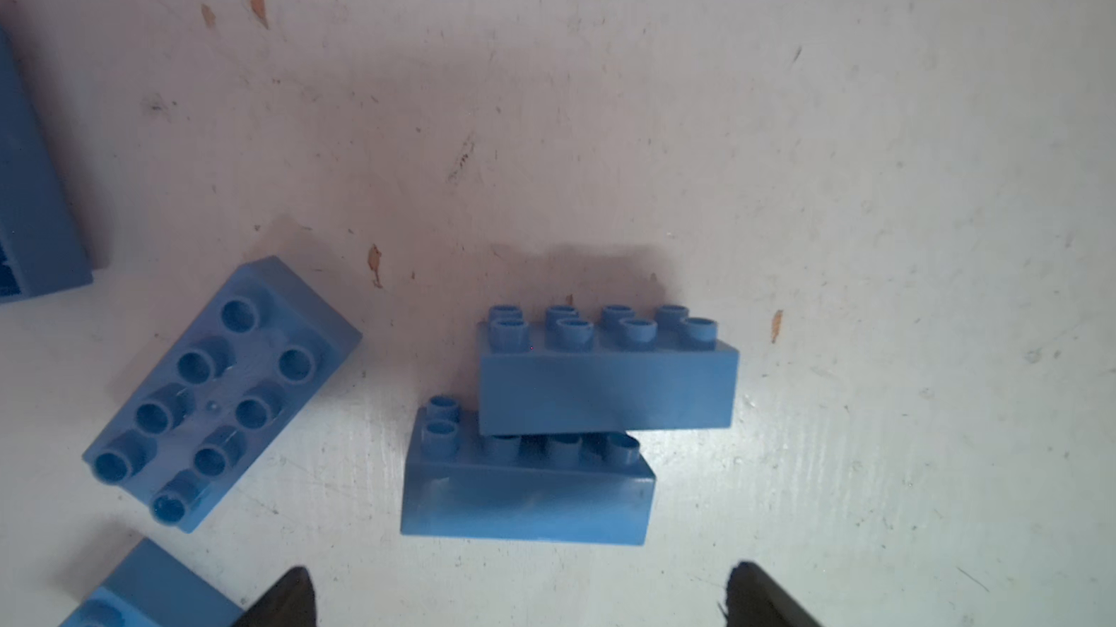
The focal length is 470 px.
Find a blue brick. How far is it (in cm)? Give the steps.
Pixel: (564, 487)
Edge pixels: (405, 464), (654, 478)
Size in the image = √((654 - 405)² + (478 - 464)²) = 249 px
Actual size ≈ 6.2 cm
Distance = focal length · actual size / size in the image = 470 · 6.2 / 249 = 11.7 cm
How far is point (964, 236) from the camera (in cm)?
14.7
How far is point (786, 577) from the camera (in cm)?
17.1
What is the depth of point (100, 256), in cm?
12.4
